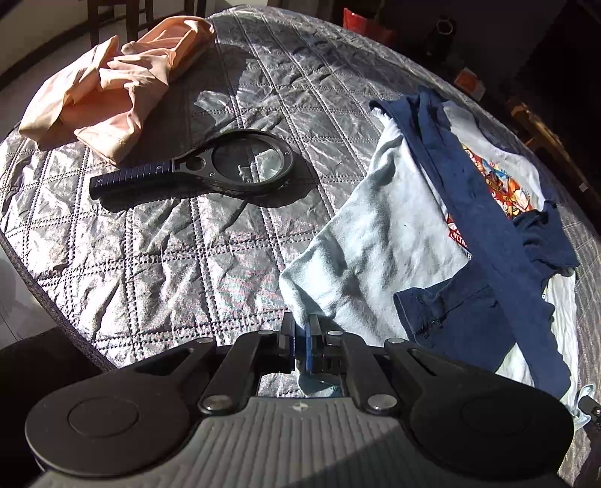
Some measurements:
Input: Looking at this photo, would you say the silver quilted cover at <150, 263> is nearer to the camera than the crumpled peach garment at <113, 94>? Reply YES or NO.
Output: YES.
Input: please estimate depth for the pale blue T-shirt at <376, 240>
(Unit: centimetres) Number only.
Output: 20.3
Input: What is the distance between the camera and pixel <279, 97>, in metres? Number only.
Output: 0.270
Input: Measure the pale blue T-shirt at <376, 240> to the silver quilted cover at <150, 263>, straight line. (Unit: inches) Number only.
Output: 6.2
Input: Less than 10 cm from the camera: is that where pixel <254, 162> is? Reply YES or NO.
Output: NO.
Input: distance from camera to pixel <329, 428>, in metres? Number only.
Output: 0.051
